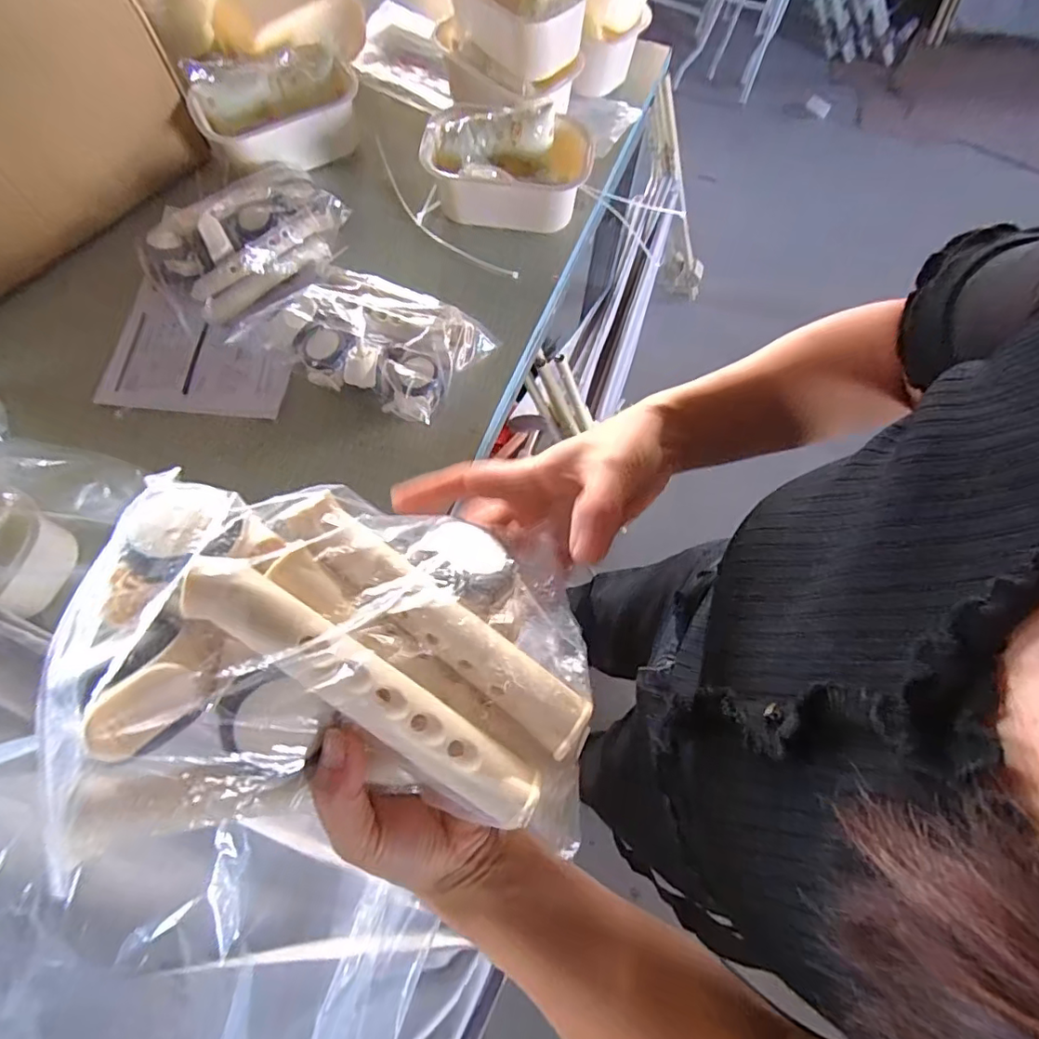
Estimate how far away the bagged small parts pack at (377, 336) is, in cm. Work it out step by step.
Edges: (244, 318), (444, 398)
True size ≈ 24.1 cm
Apparent size = √((444 - 244)² + (398 - 318)²) = 215 px
Focal length ≈ 560 px
Distance from the camera = focal length · true size / apparent size = 560 · 24.1 / 215 = 62.8 cm
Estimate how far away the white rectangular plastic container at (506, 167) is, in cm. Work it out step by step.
Edges: (418, 156), (595, 156)
True size ≈ 21.8 cm
Apparent size = 595 - 418 = 177 px
Distance from the camera = focal length · true size / apparent size = 560 · 21.8 / 177 = 69.0 cm
